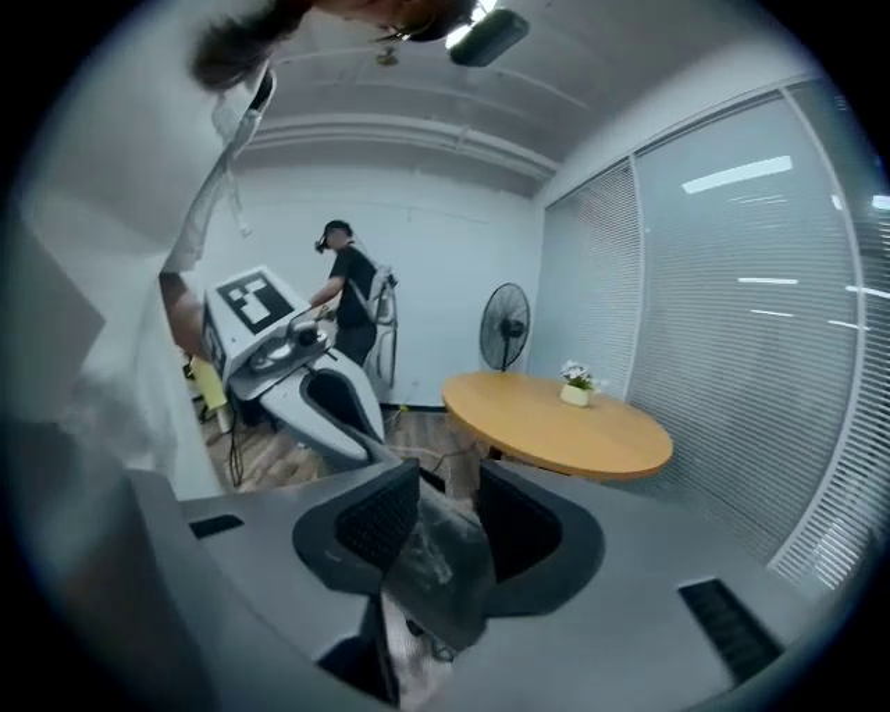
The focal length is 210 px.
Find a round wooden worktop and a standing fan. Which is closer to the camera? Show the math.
Round wooden worktop: pixel (556, 431), depth ≈ 57.0 cm
Standing fan: pixel (508, 327), depth ≈ 179.4 cm
Compare the depths: 57.0 < 179.4
Closer to the camera: round wooden worktop
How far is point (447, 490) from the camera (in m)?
1.182
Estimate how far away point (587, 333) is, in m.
1.315
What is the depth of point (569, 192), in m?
1.413
